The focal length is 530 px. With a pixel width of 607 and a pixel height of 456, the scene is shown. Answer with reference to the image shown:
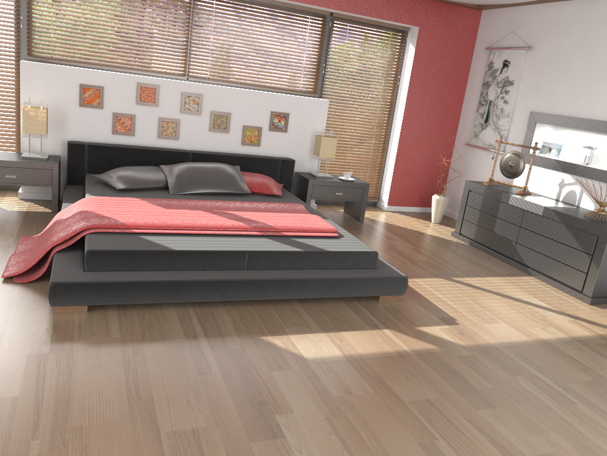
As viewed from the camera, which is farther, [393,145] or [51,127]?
[393,145]

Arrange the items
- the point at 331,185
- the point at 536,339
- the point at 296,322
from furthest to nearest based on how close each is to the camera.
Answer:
the point at 331,185 > the point at 536,339 > the point at 296,322

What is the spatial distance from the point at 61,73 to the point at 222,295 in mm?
2833

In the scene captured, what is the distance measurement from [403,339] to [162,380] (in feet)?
4.58

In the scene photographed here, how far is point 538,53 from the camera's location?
5.28 meters

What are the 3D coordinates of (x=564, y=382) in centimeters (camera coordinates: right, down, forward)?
(138, 82, 279)

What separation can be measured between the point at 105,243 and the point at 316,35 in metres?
3.64

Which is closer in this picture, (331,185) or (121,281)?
(121,281)

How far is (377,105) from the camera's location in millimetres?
6122

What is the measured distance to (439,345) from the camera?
3.01 metres

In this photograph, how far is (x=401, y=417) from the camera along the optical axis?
7.51 ft

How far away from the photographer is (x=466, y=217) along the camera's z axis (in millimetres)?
5388

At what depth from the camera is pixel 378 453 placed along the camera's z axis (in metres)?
2.03

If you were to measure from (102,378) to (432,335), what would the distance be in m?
1.85

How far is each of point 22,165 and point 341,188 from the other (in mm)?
2921

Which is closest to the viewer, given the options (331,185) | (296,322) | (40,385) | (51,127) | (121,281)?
(40,385)

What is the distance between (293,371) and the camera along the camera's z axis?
2.53 metres

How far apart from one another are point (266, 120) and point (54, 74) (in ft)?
6.48

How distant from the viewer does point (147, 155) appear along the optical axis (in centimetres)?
487

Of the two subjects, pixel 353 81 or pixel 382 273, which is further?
pixel 353 81

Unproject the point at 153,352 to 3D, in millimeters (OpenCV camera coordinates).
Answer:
(-718, 599, 2523)

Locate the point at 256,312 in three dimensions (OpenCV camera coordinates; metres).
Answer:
(-0.28, 0.50, 3.11)

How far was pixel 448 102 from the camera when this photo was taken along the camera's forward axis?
6236mm
